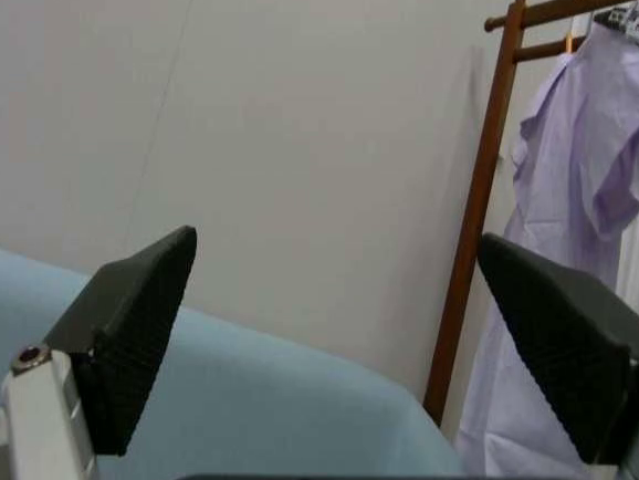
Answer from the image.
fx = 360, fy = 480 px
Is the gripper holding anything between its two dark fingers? No, nothing is gripped.
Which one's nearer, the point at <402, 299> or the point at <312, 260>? the point at <312, 260>
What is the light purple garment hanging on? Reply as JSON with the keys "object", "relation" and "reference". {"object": "light purple garment", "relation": "hanging on", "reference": "brown rack"}
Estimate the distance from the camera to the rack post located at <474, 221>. approx. 938 millimeters
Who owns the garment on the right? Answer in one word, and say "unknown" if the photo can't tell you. Unknown
